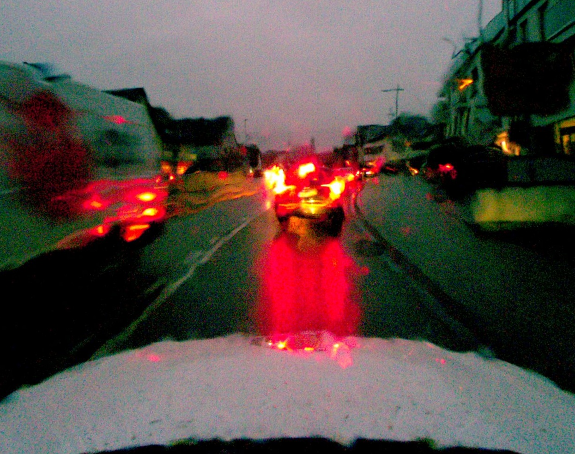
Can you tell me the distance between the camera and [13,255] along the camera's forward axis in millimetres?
3684

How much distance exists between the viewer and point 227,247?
8705 millimetres

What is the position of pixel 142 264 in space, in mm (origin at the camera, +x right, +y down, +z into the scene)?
(-2117, 513, 6661)

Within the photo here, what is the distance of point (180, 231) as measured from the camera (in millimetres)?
11145

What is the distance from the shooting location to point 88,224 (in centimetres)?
493

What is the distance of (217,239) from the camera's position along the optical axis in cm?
960

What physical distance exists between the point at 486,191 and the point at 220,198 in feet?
50.0

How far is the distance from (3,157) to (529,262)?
657cm

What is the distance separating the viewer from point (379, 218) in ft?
42.7

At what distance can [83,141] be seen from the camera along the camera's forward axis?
4.92m

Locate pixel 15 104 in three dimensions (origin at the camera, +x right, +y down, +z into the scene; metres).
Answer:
(-2.38, -1.06, 3.78)

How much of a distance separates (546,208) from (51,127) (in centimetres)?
923

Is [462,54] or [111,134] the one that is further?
[462,54]

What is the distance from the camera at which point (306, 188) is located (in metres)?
11.4

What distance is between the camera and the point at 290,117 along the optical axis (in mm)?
11107

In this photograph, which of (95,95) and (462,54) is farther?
(462,54)

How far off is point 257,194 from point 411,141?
108 ft

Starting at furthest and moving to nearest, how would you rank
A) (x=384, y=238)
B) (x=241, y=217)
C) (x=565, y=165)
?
(x=565, y=165), (x=241, y=217), (x=384, y=238)

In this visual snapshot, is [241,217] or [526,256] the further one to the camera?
[241,217]

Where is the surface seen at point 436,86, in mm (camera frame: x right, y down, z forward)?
(3460, -3238, 10112)

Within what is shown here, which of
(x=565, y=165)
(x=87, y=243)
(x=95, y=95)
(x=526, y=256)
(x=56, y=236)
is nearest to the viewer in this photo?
(x=56, y=236)

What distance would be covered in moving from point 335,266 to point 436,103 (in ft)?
18.0

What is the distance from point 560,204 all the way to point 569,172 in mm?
8976
